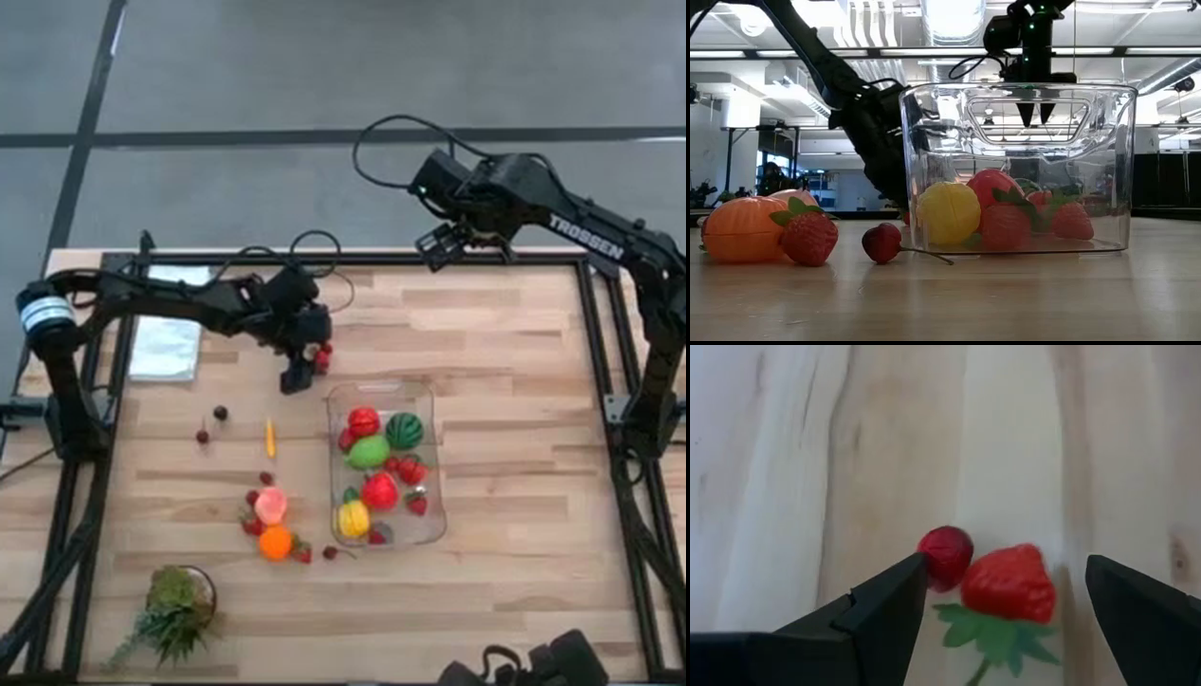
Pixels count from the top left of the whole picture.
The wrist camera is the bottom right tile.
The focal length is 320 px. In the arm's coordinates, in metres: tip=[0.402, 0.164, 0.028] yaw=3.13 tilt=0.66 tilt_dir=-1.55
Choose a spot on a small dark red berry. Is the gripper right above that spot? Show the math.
Small dark red berry: pixel (945, 556)
Spot straight below the gripper: (1009, 567)
Offset right in the image: about -0.022 m
Offset up in the image: about 0.004 m
Image right, in the arm's axes = (cos(yaw), sin(yaw)) = (cos(3.13), sin(3.13)) = (-1.000, 0.012)
Image up, in the arm's axes = (-sin(yaw), cos(yaw)) = (-0.012, -1.000)
Move = offset right * image right + offset up * image up = -0.022 * (-1.000, 0.012) + 0.004 * (-0.012, -1.000) = (0.022, -0.004) m
New position = tip + move = (0.402, 0.164) + (0.022, -0.004) = (0.424, 0.160) m
Length of the move = sqrt(0.022^2 + (-0.004)^2) = 0.022 m
Lined up (within 0.02 m)? 0.022 >= 0.02, so no
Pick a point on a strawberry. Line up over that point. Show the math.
Strawberry: pixel (1008, 582)
Spot straight below the gripper: (1009, 567)
Offset right in the image: about -0.001 m
Offset up in the image: about -0.006 m
Image right, in the arm's axes = (cos(yaw), sin(yaw)) = (cos(3.13), sin(3.13)) = (-1.000, 0.012)
Image up, in the arm's axes = (-sin(yaw), cos(yaw)) = (-0.012, -1.000)
Move = offset right * image right + offset up * image up = -0.001 * (-1.000, 0.012) + (-0.006) * (-0.012, -1.000) = (0.001, 0.006) m
New position = tip + move = (0.402, 0.164) + (0.001, 0.006) = (0.403, 0.170) m
Length of the move = sqrt(0.001^2 + 0.006^2) = 0.006 m
Lined up before moving (within 0.02 m)? 0.006 < 0.02, so yes
